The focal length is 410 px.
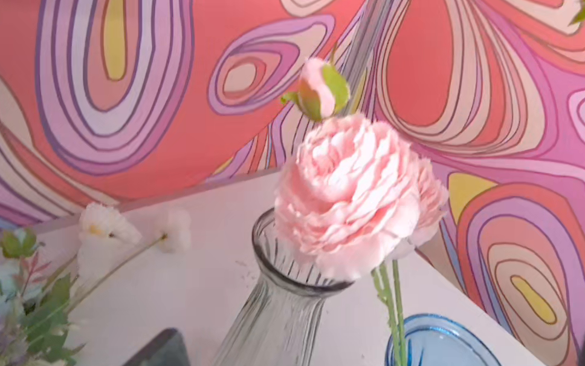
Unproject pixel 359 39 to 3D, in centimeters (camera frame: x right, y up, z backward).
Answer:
(14.5, 28.6, -82.3)

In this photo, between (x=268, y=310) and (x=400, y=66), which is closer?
(x=268, y=310)

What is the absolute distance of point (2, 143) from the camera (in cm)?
55.2

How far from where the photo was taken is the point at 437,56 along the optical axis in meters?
0.720

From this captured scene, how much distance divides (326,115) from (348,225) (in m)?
0.057

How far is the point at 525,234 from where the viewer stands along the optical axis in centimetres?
66.0

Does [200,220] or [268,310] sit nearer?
[268,310]

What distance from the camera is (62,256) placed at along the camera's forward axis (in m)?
0.566

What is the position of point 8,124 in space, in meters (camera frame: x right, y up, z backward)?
(-0.313, 0.069, -0.545)

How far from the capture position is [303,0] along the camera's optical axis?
697mm

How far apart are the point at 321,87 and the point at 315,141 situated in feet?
0.099

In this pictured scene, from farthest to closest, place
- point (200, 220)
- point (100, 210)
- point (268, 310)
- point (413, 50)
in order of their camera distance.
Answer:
point (413, 50) > point (200, 220) > point (100, 210) > point (268, 310)

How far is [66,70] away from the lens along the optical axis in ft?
1.793

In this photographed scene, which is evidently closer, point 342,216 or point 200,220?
point 342,216

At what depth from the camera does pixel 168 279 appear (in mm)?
589

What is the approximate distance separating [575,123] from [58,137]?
73.6cm

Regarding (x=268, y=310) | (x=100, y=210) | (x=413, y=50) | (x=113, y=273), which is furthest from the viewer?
(x=413, y=50)

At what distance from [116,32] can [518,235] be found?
68.3 centimetres

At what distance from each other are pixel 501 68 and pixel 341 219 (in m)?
0.605

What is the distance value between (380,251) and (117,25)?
497mm

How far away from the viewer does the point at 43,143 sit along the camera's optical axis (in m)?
0.580

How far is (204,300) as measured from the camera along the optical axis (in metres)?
0.575

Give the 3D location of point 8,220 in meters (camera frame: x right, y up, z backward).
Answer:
(-0.340, -0.036, -0.610)
